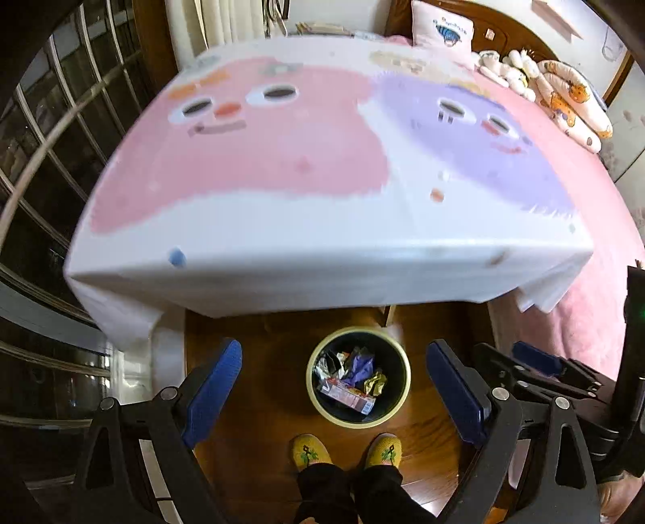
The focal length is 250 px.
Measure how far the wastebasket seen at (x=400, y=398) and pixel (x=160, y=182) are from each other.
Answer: 61.1 centimeters
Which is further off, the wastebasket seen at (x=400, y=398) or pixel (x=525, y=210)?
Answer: The wastebasket seen at (x=400, y=398)
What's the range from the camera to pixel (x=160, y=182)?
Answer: 19.7 centimeters
